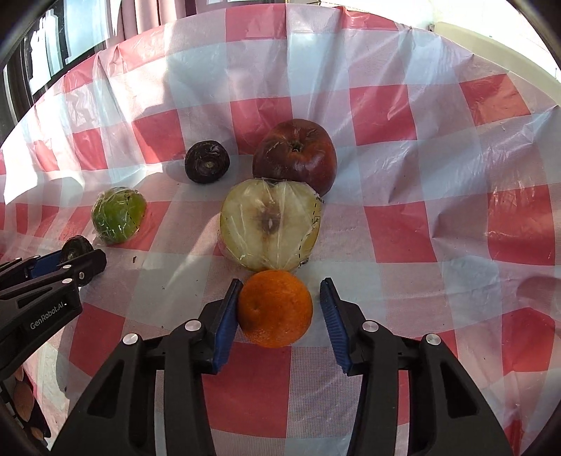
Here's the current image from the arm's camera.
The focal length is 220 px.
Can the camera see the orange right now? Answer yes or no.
Yes.
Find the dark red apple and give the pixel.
(295, 156)
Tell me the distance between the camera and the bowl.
This photo doesn't show any bowl.
